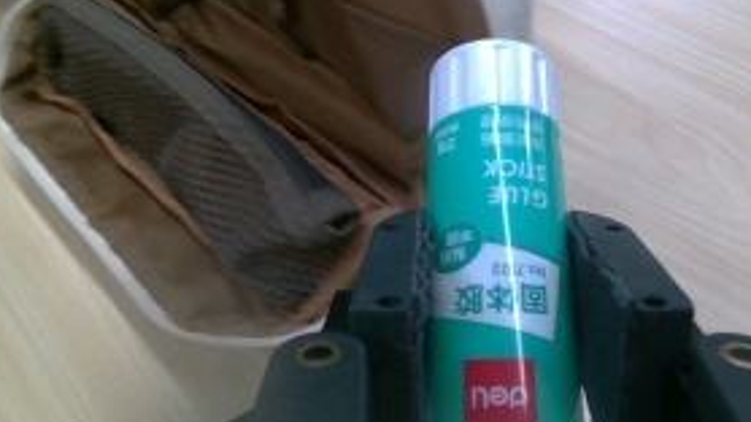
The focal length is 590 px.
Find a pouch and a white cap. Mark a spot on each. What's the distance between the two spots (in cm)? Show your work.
Pouch: pixel (212, 82), depth ≈ 18.9 cm
White cap: pixel (493, 71), depth ≈ 11.5 cm
Difference in the image plane ≈ 8.7 cm
Depth difference = 18.9 − 11.5 = 7.4 cm
Total distance = √(difference in the image plane² + depth difference²) = √(8.7² + 7.4²) = 11.4 cm
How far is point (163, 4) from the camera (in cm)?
28.8
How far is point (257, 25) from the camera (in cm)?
27.0
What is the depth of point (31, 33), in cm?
25.3
